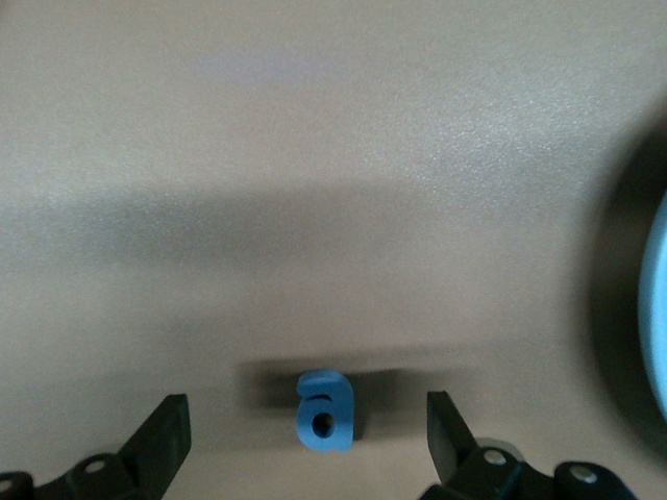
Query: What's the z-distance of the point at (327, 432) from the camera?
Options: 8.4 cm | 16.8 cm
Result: 16.8 cm
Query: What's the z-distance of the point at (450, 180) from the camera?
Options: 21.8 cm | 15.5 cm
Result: 15.5 cm
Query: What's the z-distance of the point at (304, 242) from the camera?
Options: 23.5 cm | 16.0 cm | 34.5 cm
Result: 16.0 cm
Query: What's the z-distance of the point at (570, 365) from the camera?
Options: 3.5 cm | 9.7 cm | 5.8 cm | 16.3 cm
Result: 16.3 cm
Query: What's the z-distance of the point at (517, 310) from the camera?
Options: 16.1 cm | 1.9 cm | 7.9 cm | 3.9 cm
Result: 16.1 cm
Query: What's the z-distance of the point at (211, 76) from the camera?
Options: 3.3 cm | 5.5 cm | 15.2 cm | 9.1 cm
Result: 15.2 cm
